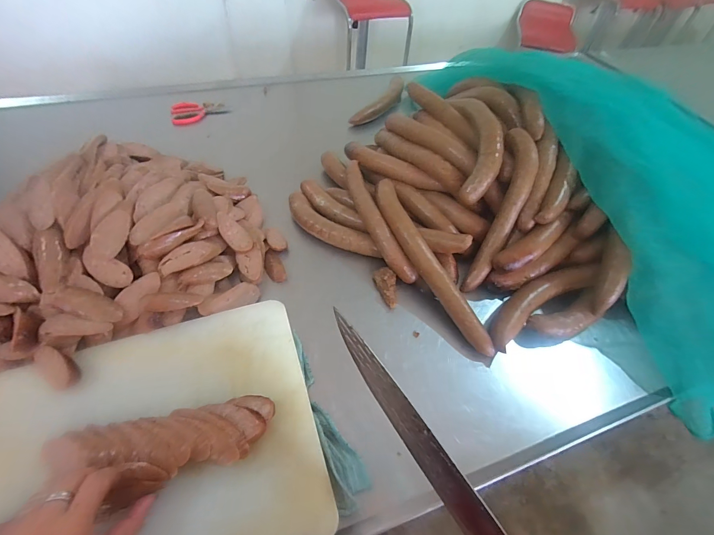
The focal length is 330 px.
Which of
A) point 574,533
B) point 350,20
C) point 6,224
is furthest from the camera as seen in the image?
point 350,20

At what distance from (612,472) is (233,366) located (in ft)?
5.03

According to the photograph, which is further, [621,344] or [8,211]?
[621,344]

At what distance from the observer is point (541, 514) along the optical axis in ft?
3.78

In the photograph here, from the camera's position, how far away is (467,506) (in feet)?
1.00

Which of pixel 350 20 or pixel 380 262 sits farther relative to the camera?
pixel 350 20

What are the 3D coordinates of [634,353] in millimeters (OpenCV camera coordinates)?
(435, 135, 517)

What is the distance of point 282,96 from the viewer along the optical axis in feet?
3.36

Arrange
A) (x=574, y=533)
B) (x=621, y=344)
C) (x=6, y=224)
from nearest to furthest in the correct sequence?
(x=6, y=224)
(x=621, y=344)
(x=574, y=533)

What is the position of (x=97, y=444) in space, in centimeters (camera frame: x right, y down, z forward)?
(-27.2, 18.6, 34.5)

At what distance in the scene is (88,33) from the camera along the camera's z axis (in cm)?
173.0

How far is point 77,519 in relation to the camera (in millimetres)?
277

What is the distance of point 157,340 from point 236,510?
23.2cm

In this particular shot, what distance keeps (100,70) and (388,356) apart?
2.35 m

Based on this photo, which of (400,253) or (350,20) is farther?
(350,20)

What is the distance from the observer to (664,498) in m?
1.26

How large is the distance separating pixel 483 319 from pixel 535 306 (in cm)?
8.1

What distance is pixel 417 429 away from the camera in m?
0.32

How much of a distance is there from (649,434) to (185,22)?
116.46 inches

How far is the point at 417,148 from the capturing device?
636 mm

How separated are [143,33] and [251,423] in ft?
7.55

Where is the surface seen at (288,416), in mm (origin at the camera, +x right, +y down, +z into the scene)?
(-84, 183, 405)

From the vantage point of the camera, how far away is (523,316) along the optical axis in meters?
0.51
